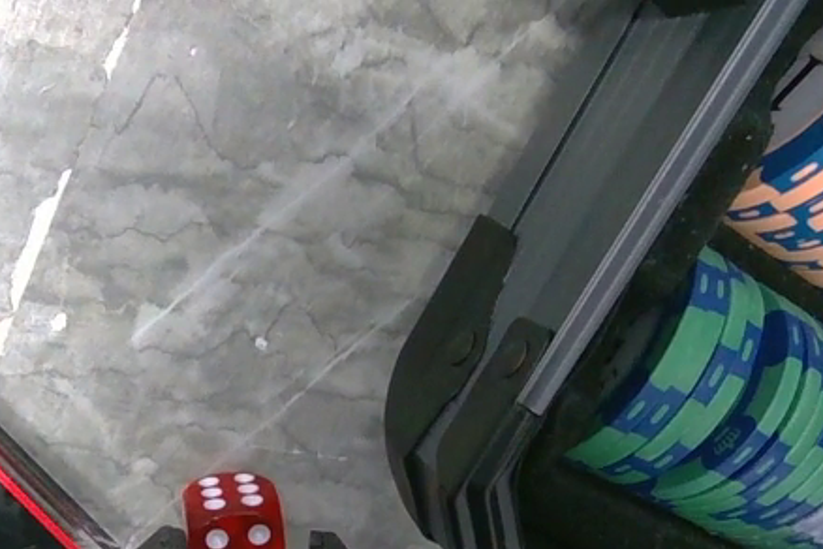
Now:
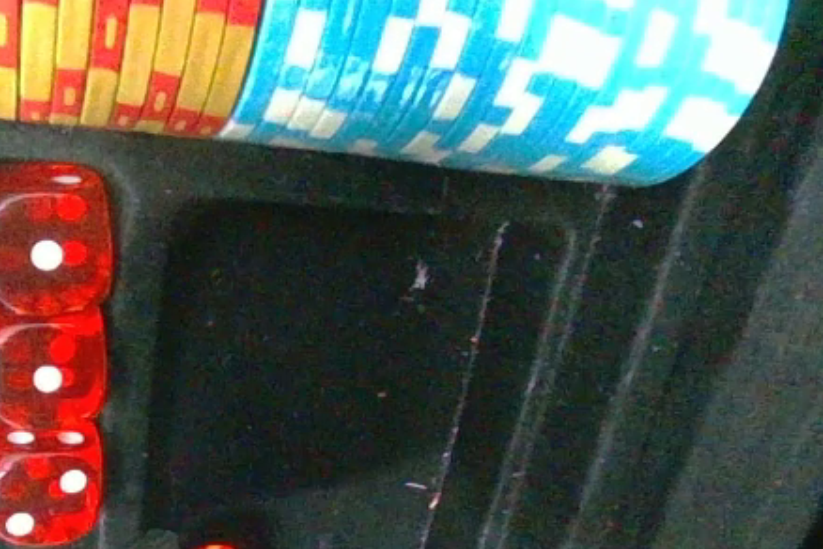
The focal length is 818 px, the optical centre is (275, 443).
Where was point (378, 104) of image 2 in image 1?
out of view
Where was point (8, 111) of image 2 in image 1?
out of view
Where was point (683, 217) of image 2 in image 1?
out of view
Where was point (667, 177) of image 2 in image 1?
out of view
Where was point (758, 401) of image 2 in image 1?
out of view
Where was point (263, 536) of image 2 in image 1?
out of view
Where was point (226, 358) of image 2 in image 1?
out of view
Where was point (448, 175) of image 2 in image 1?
out of view
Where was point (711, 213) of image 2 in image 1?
out of view
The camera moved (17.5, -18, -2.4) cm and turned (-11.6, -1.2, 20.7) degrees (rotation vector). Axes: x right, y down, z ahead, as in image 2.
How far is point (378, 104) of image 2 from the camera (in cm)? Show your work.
Same point in image 1: out of view, so can't triangulate
Estimated depth ≈ 9.5 cm
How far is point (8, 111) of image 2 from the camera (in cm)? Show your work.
Same point in image 1: out of view, so can't triangulate
Estimated depth ≈ 9.1 cm
